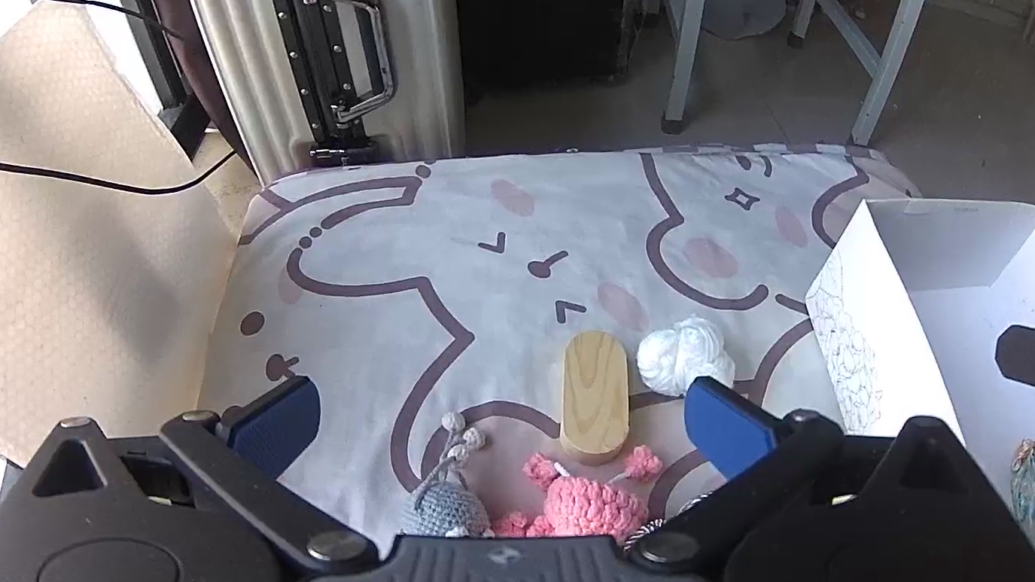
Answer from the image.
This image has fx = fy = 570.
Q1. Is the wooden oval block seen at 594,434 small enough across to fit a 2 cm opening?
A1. no

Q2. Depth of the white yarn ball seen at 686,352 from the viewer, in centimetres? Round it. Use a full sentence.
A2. The distance from the camera to the white yarn ball seen at 686,352 is 35 cm.

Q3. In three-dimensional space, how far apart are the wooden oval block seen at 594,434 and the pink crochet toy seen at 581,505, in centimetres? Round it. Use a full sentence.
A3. The distance of the wooden oval block seen at 594,434 from the pink crochet toy seen at 581,505 is about 6 cm.

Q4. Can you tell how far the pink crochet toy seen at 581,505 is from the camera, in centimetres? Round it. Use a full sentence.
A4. The pink crochet toy seen at 581,505 sits 29 cm from the camera.

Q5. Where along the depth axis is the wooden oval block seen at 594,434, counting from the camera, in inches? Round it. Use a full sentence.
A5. The wooden oval block seen at 594,434 sits 13 in from the camera.

